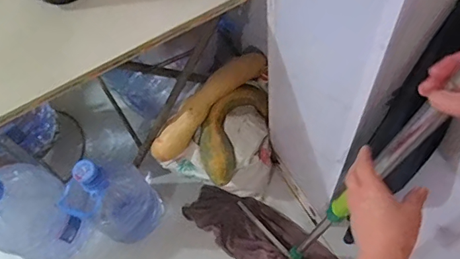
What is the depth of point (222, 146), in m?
1.335
